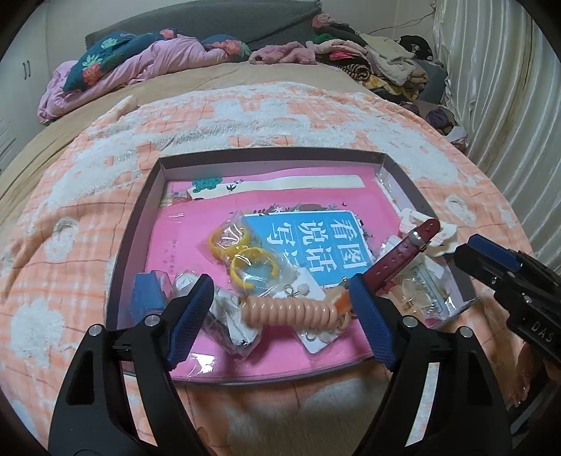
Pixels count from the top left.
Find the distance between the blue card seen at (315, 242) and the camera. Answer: 7.9 inches
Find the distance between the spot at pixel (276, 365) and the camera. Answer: 5.1 inches
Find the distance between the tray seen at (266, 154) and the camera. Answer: 10.0 inches
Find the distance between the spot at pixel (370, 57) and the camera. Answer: 45.4 inches
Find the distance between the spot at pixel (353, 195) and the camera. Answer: 10.1 inches
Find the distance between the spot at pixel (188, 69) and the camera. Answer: 37.8 inches
